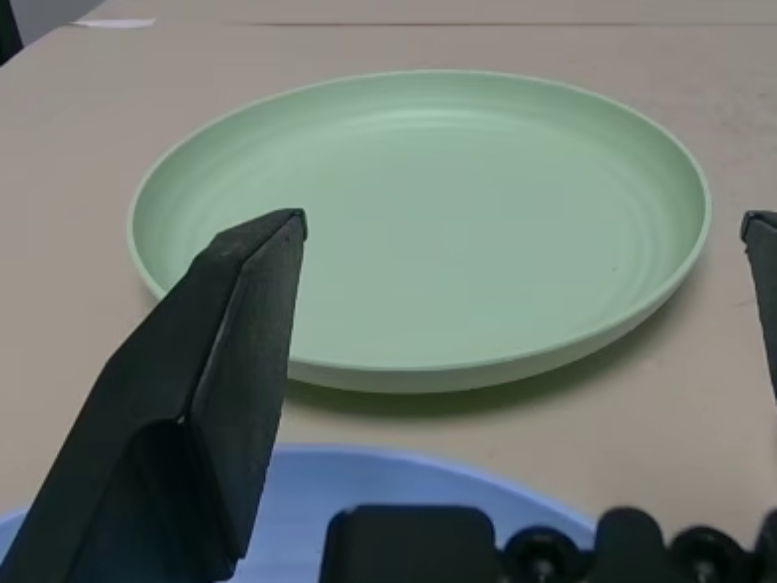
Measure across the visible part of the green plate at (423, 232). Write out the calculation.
True span: about 18.1 cm
Endpoints: (129, 232), (706, 232)
Apparent span = 706 - 129 = 577 px
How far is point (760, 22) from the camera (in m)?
0.500
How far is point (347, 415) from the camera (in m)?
0.208
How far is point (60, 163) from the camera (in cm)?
34.3
